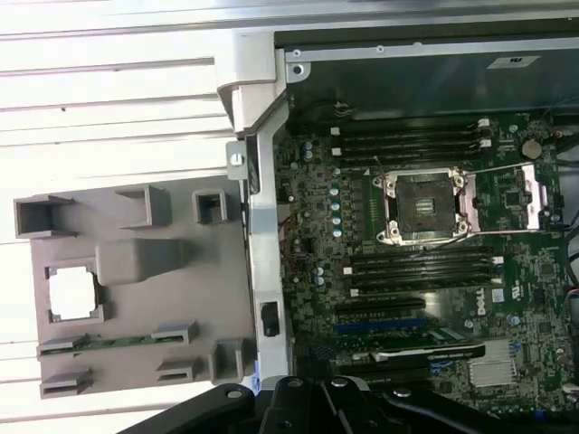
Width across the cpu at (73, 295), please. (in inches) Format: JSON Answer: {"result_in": 1.8}
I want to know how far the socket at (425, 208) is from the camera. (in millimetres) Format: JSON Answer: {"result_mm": 358}
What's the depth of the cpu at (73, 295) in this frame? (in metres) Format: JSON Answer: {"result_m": 0.347}
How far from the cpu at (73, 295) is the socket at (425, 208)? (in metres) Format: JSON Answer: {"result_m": 0.358}
